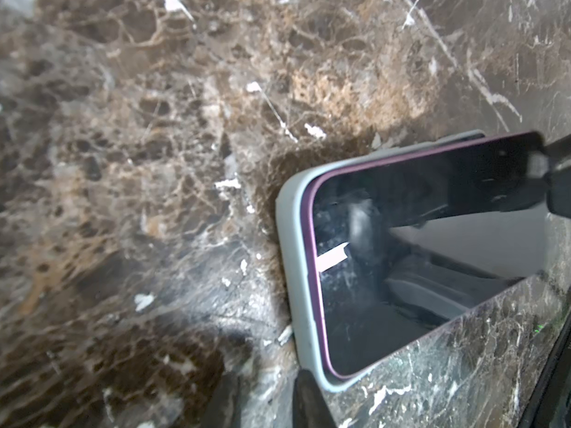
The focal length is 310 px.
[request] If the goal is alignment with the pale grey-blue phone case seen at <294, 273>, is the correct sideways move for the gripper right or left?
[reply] right
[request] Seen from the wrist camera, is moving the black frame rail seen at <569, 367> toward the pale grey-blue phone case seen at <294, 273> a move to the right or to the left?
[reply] left
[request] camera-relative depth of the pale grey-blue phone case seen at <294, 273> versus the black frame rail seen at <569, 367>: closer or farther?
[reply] closer
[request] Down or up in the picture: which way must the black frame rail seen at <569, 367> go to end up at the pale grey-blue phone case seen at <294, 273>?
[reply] up
